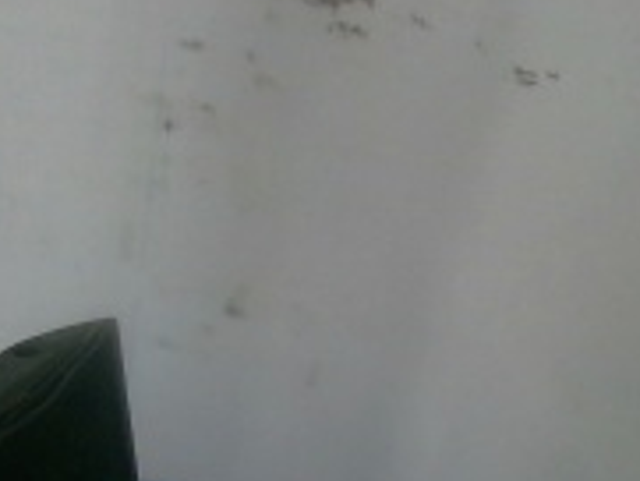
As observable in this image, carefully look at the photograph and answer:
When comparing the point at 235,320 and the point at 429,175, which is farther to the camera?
the point at 235,320

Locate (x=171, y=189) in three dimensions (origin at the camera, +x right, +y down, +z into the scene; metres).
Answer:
(-0.057, -0.020, 0.311)

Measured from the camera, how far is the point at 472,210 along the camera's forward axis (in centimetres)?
28.9

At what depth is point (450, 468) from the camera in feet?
0.994

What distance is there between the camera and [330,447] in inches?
12.26

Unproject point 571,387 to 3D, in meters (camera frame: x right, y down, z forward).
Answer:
(0.099, 0.057, 0.290)

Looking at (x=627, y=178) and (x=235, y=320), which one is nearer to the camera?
(x=627, y=178)

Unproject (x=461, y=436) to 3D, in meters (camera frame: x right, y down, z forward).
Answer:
(0.057, 0.079, 0.300)

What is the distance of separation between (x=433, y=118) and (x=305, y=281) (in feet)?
0.261

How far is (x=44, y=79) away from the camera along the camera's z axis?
316 mm

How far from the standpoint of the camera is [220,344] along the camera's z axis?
31.5 centimetres

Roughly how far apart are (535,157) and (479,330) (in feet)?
0.228

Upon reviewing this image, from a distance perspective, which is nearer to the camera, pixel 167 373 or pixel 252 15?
pixel 252 15

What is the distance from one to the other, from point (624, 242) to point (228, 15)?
6.73 inches

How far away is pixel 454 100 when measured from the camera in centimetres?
28.6

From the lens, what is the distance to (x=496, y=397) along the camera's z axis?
0.296 m

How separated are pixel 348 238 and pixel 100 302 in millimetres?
106

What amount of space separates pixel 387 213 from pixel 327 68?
0.192 ft

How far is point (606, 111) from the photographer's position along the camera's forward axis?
0.905 ft

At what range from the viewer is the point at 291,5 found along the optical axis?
11.56 inches

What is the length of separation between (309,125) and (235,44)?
4.1 cm
